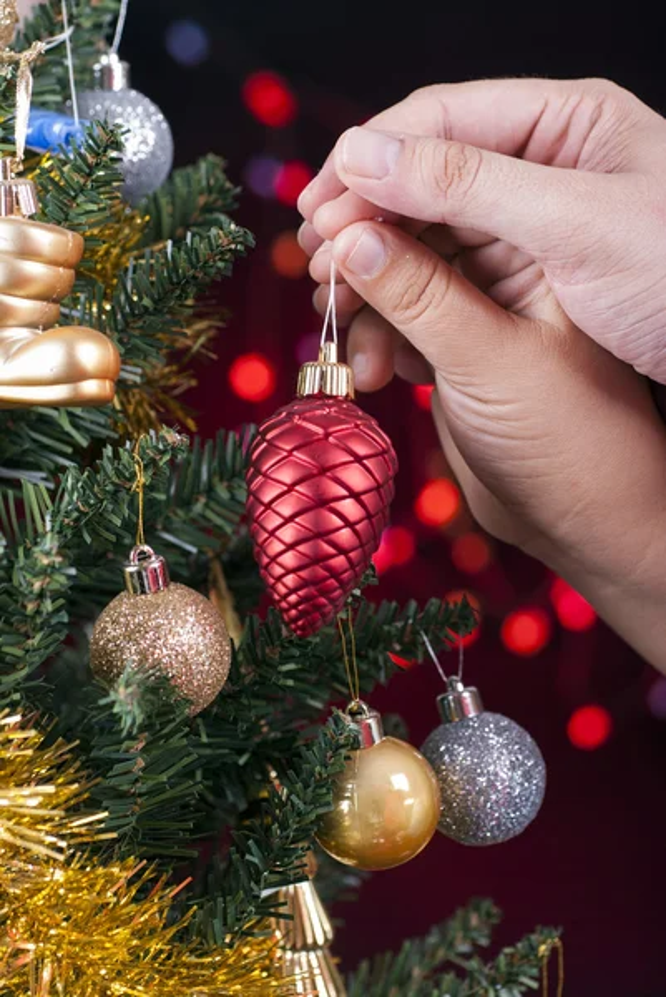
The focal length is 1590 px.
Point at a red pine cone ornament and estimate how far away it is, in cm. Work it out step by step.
Pixel: (318, 496)
Endpoints: (304, 635), (331, 343)
Size in pixels = √((331 - 304)² + (635 - 343)²) = 293 px
Real size ≈ 7.4 cm
Depth = focal length · real size / size in pixels = 1590 · 7.4 / 293 = 40.2 cm
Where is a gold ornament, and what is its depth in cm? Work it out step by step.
Pixel: (161, 632)
Endpoints: (122, 594), (221, 687)
Size in pixels = √((221 - 122)² + (687 - 594)²) = 136 px
Real size ≈ 3.4 cm
Depth = focal length · real size / size in pixels = 1590 · 3.4 / 136 = 39.8 cm
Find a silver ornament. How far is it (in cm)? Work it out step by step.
Pixel: (484, 770)
Endpoints: (455, 678), (505, 839)
Size in pixels = √((505 - 455)² + (839 - 678)²) = 169 px
Real size ≈ 4.8 cm
Depth = focal length · real size / size in pixels = 1590 · 4.8 / 169 = 45.2 cm
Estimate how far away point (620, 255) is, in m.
0.43
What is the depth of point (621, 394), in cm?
48.5
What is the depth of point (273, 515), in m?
0.40
